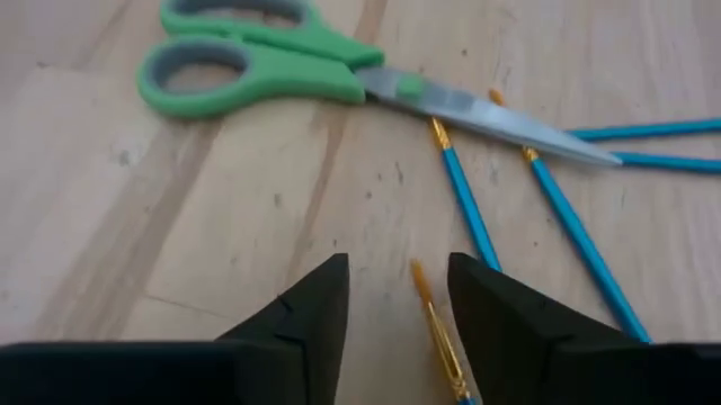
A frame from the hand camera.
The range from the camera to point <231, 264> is 122 mm.
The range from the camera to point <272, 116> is 147 mm.
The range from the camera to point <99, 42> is 163 mm.
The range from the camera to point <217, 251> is 124 mm.
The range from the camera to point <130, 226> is 127 mm.
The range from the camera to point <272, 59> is 147 mm.
